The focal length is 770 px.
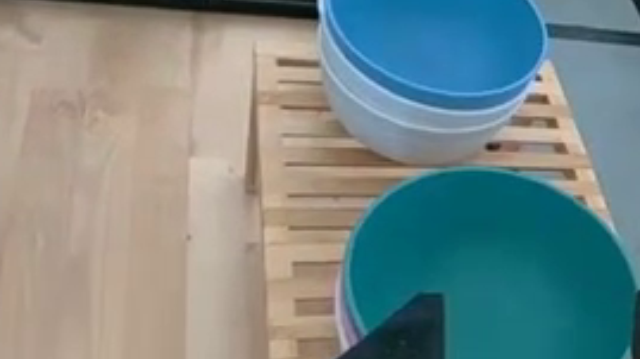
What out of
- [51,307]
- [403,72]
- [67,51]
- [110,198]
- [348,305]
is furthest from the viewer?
[67,51]

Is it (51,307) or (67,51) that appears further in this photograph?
(67,51)

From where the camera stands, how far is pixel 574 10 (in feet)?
8.070

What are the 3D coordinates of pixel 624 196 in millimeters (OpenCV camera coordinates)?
(807, 44, 1956)

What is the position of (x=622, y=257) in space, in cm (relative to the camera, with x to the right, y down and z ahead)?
(15.6, 4.1, 38.1)

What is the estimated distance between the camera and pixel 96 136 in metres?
0.760

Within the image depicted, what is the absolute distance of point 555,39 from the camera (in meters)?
2.351

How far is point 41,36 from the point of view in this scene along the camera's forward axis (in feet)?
2.734

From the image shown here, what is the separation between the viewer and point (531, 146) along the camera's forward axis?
592mm

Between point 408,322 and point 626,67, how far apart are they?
2433 millimetres

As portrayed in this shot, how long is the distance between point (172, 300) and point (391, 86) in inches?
11.57

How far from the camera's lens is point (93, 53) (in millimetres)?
828

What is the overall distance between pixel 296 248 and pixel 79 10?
485mm

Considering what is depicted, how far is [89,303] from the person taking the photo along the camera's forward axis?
649 millimetres

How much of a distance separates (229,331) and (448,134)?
0.269 meters

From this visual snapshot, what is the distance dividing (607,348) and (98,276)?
43.8 cm

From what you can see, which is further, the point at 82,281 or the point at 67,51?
the point at 67,51

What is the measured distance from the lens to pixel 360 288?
15.05 inches

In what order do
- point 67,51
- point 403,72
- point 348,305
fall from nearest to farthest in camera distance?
1. point 348,305
2. point 403,72
3. point 67,51

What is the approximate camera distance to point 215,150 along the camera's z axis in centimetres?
76.5

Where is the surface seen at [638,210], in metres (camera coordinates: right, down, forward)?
(0.836, 0.081, 1.930)

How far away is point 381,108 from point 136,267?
0.970 feet

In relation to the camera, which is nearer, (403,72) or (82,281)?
(403,72)
